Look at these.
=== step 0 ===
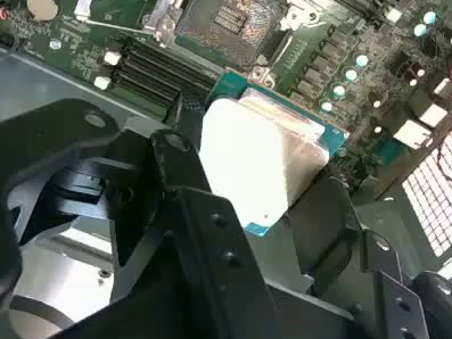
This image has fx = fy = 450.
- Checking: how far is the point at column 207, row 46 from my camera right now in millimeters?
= 311
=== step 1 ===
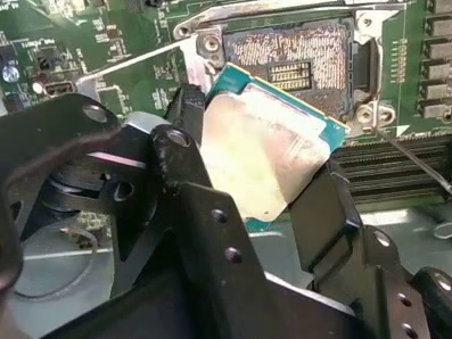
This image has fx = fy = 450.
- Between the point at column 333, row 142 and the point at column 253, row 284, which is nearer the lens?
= point at column 253, row 284
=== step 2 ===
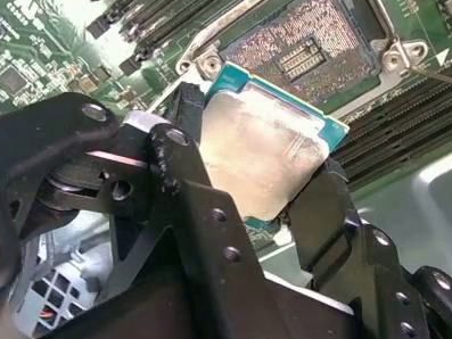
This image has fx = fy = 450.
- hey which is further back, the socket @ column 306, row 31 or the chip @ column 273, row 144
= socket
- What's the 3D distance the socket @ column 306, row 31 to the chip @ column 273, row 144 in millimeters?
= 87
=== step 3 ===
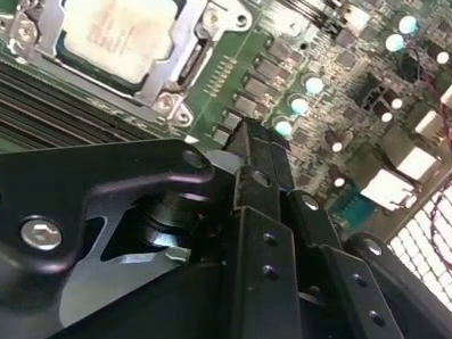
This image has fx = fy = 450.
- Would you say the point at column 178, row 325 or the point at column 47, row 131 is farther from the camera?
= point at column 47, row 131
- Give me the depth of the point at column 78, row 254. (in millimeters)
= 71
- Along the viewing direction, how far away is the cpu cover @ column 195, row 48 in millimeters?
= 207
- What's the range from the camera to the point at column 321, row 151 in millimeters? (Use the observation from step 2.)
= 142
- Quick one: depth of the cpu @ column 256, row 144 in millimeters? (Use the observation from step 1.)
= 140
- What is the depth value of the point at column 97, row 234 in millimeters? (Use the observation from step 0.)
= 221
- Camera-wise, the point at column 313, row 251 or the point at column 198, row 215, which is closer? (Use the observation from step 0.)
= point at column 198, row 215
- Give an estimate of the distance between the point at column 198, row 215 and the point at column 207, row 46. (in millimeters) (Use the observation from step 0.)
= 246
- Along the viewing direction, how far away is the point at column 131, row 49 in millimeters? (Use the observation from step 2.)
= 211
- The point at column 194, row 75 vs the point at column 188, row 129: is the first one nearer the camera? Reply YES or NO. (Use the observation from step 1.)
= NO
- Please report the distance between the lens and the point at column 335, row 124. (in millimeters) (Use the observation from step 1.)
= 139
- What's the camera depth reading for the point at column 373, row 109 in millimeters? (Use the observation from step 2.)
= 227
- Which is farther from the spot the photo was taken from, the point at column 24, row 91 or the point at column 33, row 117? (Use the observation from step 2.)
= point at column 24, row 91
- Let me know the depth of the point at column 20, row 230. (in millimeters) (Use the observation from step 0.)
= 87
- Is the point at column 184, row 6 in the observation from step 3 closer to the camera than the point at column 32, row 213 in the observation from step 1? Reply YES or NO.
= NO
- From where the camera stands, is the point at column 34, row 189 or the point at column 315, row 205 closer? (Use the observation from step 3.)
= point at column 34, row 189
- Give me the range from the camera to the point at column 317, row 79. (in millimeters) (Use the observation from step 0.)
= 324
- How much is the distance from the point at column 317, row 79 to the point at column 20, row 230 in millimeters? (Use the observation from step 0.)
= 270
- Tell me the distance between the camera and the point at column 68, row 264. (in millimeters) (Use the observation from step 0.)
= 397
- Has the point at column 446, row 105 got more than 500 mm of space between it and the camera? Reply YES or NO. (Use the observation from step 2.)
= NO
